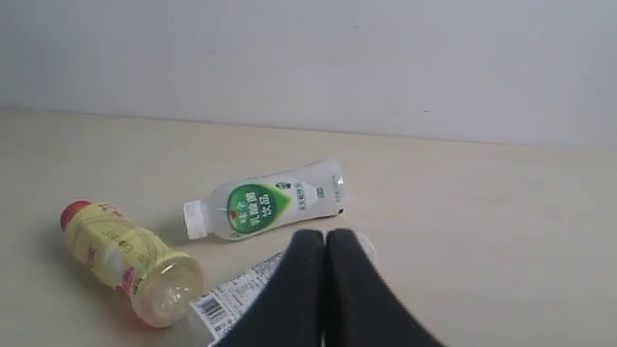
To slide the bottle located at (126,254) toward the centre of the photo, which side of it should I push, left or right?
A. left
B. right
A
If the image is split into two equal columns numbered 0 and 1 from the right, which holds the bottle located at (126,254), column 0 or column 1?
A. column 0
B. column 1
B
